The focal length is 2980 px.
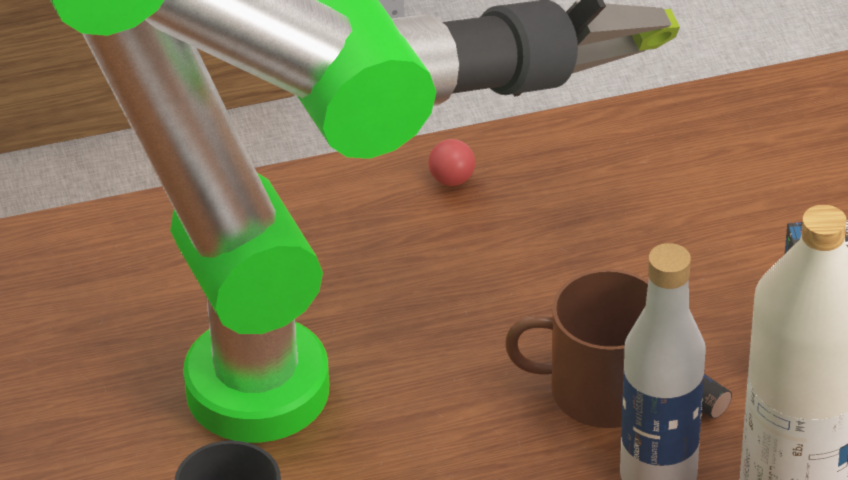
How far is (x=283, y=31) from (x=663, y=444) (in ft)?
1.46

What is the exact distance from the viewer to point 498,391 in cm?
237.2

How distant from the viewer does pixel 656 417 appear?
2221 millimetres

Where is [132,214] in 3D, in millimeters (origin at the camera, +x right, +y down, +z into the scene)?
(-248, -22, 2529)

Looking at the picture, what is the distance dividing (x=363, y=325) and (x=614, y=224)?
24.0cm

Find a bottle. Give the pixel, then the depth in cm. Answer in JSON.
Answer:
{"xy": [800, 359], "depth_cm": 209.3}

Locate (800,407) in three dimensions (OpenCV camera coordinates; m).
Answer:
(0.269, 0.120, 2.126)

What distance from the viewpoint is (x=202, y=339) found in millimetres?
2371

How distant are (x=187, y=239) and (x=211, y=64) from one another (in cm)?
159.5

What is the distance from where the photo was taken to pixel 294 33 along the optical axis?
2.06 meters

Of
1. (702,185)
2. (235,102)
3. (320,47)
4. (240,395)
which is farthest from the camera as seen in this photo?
(235,102)

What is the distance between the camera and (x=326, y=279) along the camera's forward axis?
2468 millimetres

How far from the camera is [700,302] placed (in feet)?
8.00

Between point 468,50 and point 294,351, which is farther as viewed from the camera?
point 294,351

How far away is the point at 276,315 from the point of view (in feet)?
7.40

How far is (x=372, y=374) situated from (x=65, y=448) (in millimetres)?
252

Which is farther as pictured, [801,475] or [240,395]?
[240,395]

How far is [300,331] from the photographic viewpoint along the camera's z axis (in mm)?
2376

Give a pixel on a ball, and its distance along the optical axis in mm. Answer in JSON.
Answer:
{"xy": [451, 162], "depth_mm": 2519}
